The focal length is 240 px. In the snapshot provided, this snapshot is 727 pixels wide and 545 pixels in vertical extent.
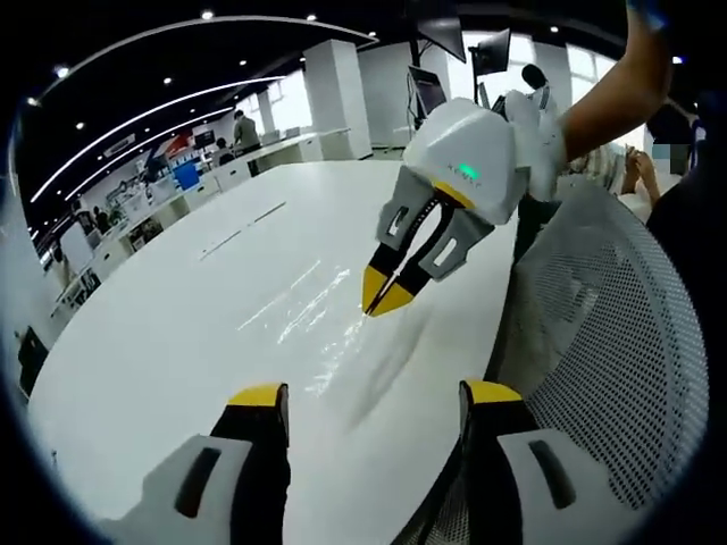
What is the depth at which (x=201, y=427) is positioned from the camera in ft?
0.559

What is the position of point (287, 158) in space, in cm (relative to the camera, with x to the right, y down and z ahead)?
(-105.1, -147.0, 268.9)

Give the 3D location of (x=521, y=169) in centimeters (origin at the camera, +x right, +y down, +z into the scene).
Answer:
(7.7, -5.3, 9.7)

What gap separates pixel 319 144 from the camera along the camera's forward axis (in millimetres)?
2847

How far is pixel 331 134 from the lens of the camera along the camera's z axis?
3.294 metres

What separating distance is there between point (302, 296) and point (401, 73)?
470.8 cm

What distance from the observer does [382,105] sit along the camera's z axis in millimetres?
3774

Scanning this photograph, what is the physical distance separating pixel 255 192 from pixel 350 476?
951 mm

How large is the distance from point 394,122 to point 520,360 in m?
4.754

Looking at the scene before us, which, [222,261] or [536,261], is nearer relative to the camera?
[536,261]

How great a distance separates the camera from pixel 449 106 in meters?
0.108

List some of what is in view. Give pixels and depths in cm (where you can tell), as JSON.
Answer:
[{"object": "table", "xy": [170, 341], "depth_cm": 27.2}, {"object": "clear bag", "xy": [324, 329]}]

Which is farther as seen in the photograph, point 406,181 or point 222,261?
point 222,261

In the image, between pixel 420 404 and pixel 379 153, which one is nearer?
pixel 420 404

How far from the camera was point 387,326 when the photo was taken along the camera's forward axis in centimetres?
26.3

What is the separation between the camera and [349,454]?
0.516ft

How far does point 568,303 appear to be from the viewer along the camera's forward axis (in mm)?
167

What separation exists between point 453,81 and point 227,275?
4.450 meters
